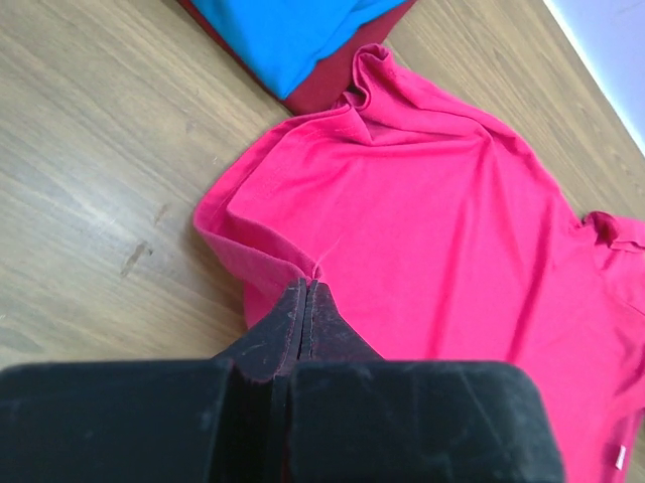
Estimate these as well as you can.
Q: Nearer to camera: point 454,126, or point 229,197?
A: point 229,197
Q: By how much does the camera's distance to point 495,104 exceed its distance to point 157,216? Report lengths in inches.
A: 7.0
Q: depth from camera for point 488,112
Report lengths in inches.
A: 16.3
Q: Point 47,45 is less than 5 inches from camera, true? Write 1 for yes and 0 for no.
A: 0
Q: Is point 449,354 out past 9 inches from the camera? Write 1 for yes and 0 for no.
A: 1
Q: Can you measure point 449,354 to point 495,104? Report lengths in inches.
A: 10.6
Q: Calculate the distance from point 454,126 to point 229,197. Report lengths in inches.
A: 8.8
